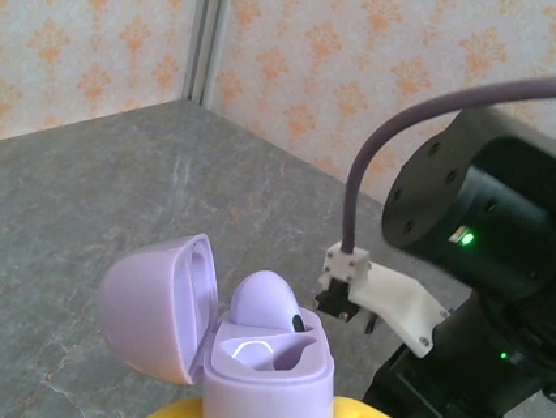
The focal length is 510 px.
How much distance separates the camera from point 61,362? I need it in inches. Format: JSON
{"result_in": 14.4}
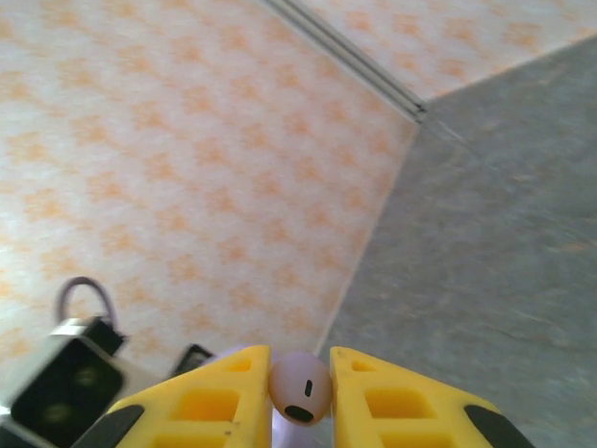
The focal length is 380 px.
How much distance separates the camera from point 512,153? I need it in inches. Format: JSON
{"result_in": 20.5}
